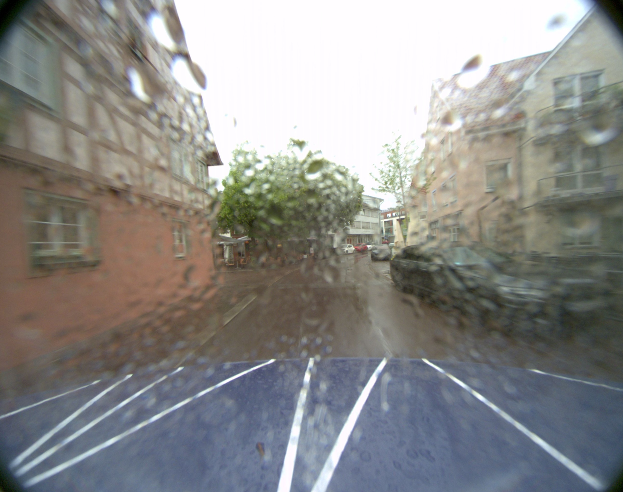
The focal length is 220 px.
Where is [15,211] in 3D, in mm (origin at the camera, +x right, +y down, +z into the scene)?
(-4256, -526, 3133)

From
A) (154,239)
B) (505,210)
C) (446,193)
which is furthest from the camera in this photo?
(446,193)

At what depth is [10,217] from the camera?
307cm

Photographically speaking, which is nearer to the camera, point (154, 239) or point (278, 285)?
point (154, 239)

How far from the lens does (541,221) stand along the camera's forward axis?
9.13 meters

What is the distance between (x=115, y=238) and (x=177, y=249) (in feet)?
9.33

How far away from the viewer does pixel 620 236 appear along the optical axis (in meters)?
8.60

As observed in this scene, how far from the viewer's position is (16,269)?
3.11 meters

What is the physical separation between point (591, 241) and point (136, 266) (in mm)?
15912

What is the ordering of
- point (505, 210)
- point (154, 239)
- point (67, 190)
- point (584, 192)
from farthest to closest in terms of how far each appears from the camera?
1. point (584, 192)
2. point (505, 210)
3. point (154, 239)
4. point (67, 190)

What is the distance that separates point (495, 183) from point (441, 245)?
6267mm

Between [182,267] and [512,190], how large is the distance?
14.0 meters

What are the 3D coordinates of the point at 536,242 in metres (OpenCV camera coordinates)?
(9.43, -0.27, 9.21)

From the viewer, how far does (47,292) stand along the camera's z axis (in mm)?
3461

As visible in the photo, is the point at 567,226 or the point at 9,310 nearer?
the point at 9,310

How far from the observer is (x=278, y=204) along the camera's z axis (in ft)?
51.0

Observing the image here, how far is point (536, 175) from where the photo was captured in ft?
30.0

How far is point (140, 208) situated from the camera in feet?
18.1

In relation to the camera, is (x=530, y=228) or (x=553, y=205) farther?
(x=530, y=228)

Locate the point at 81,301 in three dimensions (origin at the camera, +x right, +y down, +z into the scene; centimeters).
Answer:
(-417, 96, 394)

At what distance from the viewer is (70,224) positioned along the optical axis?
413cm

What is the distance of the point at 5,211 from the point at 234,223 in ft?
45.6

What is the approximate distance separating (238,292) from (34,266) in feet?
17.7
